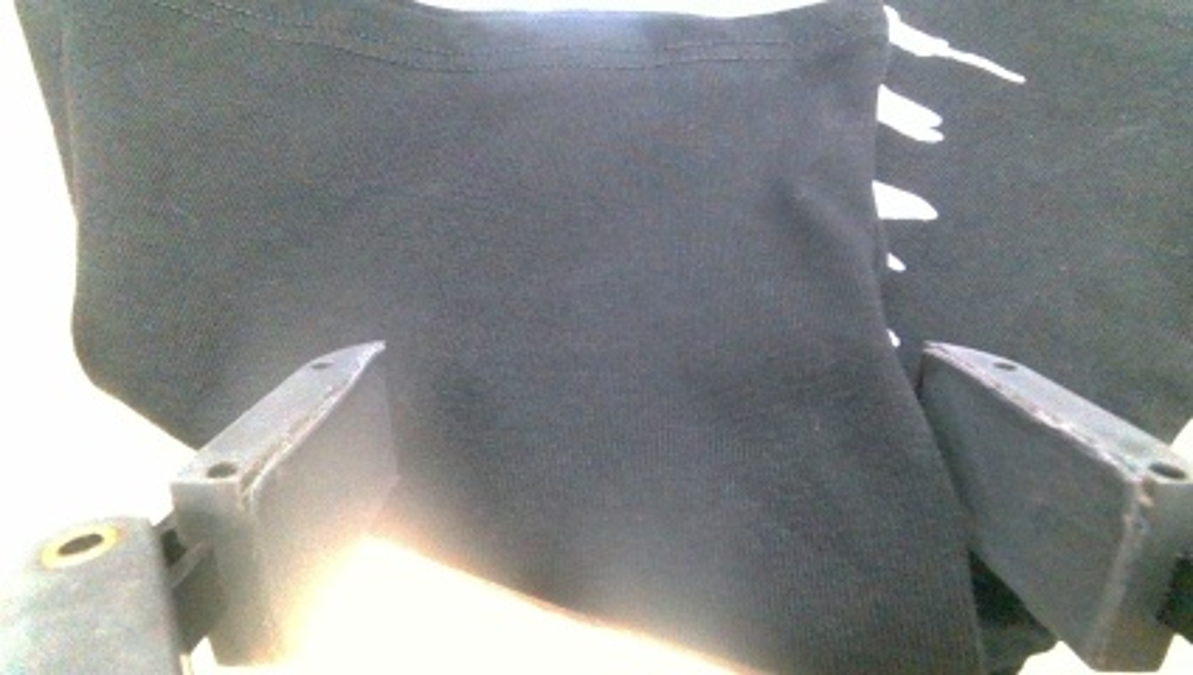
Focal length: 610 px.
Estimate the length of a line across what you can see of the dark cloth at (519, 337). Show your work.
Physical size ≈ 12.6 cm
Endpoints: (77, 337), (884, 337)
Size in the image = 884 − 77 = 807 px
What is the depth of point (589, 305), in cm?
9.6
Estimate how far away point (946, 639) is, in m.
0.07
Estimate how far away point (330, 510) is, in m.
0.07
